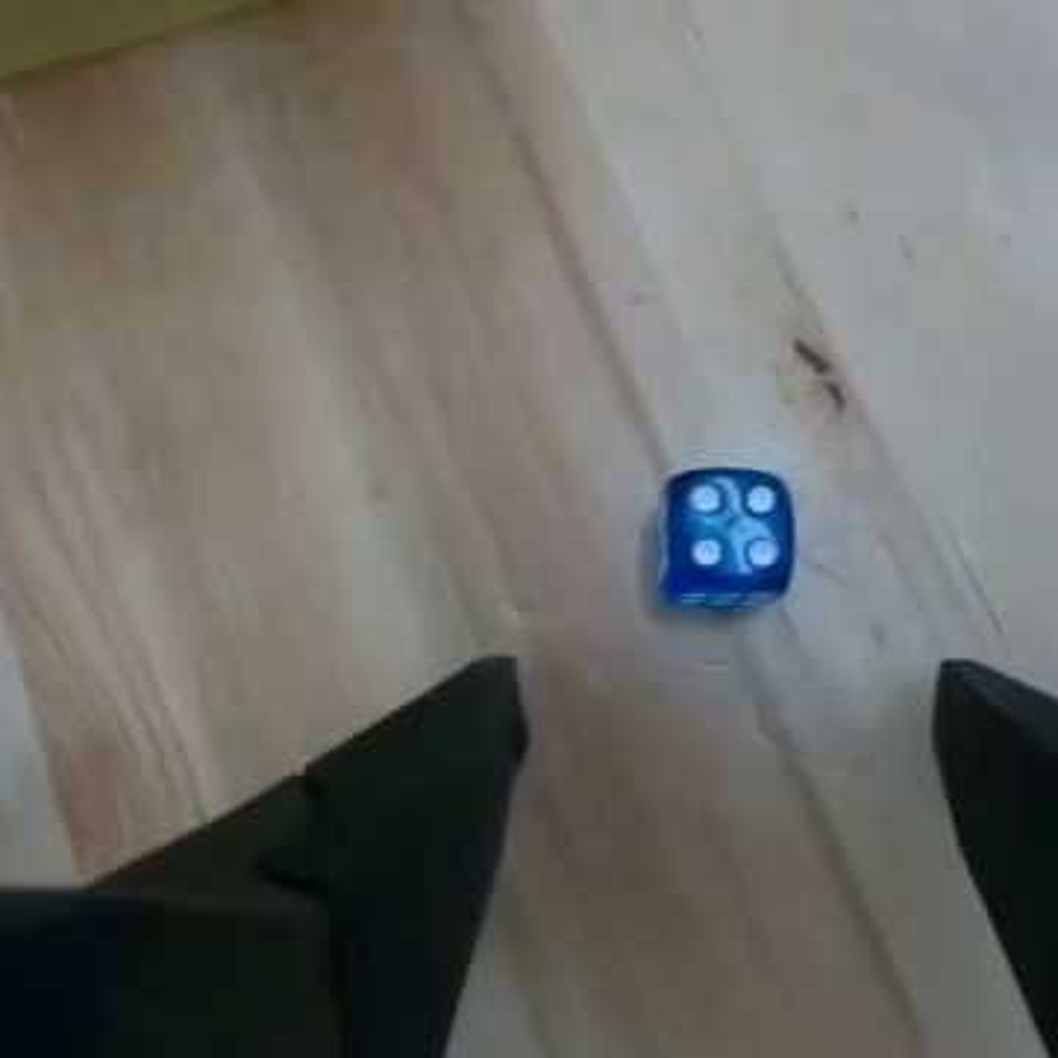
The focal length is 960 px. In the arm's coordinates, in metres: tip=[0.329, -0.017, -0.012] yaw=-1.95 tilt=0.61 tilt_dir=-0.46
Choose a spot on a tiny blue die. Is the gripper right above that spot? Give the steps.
Tiny blue die: at (727, 542)
Spot straight below the gripper: (726, 697)
Offset right in the picture ≈ -0.001 m
Offset up in the picture ≈ 0.016 m
Picture right, in the arm's axes = (cos(yaw), sin(yaw)) = (cos(-1.95), sin(-1.95)) = (-0.370, -0.929)
Picture up, in the arm's axes = (-sin(yaw), cos(yaw)) = (0.929, -0.370)
Move = offset right × picture right + offset up × picture up = -0.001 × (-0.370, -0.929) + 0.016 × (0.929, -0.370) = (0.015, -0.005) m
New position = tip + move = (0.329, -0.017) + (0.015, -0.005) = (0.344, -0.022) m
Length of the move = √(0.015² + (-0.005)²) = 0.016 m
Lined up (within 0.02 m)? 0.016 < 0.02, so yes
